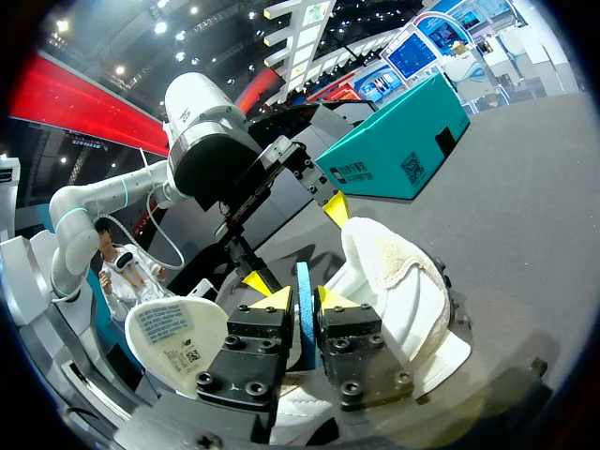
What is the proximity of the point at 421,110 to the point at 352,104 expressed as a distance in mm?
2674

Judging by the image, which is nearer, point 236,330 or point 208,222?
point 236,330

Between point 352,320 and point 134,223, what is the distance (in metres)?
5.446

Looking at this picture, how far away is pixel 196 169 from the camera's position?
0.471ft

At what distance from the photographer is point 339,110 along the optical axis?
247.1 centimetres

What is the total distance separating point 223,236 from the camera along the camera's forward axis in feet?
0.655

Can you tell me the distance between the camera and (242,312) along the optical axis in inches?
3.08

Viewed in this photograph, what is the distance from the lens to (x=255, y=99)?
17.645 feet

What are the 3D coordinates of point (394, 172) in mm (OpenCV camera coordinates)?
(147, -72, 297)

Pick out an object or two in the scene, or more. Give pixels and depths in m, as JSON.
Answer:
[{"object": "blue insole", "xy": [305, 300], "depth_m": 0.104}]

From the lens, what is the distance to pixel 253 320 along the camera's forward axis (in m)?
0.073

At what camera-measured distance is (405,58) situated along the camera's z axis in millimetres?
4252

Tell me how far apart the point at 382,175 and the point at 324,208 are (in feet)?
0.740

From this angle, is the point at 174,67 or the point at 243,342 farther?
the point at 174,67

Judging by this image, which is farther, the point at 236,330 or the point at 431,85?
the point at 431,85

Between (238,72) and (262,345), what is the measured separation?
6.938 metres

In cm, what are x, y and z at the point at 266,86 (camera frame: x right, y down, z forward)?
(-120.2, -413.5, 532.6)

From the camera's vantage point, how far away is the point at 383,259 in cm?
8.6
